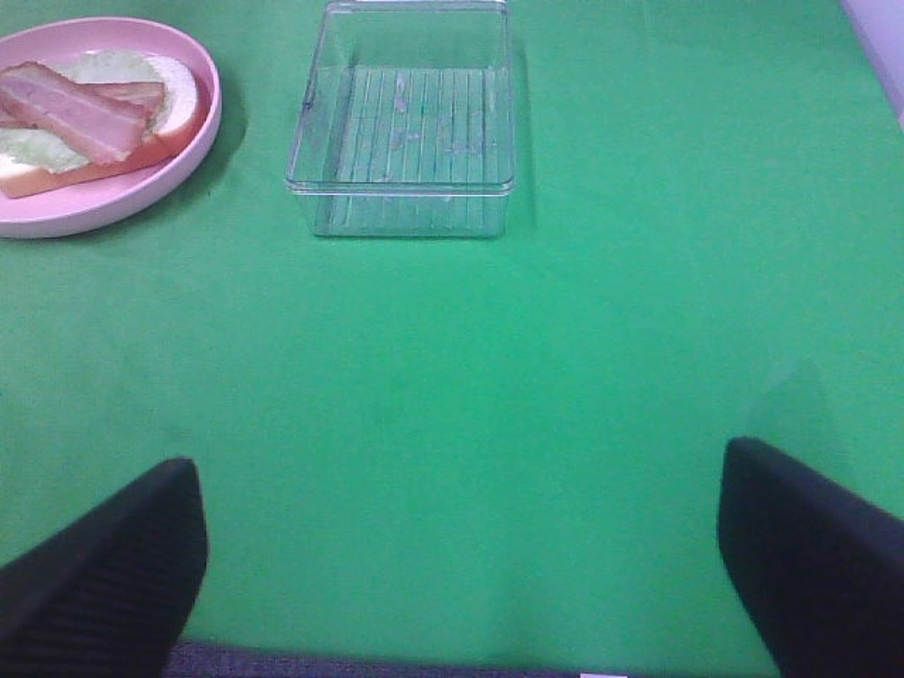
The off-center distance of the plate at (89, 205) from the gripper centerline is 21.0 cm left.
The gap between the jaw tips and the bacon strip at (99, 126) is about 44.0 cm.
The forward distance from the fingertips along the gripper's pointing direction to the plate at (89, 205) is 32.5 cm.
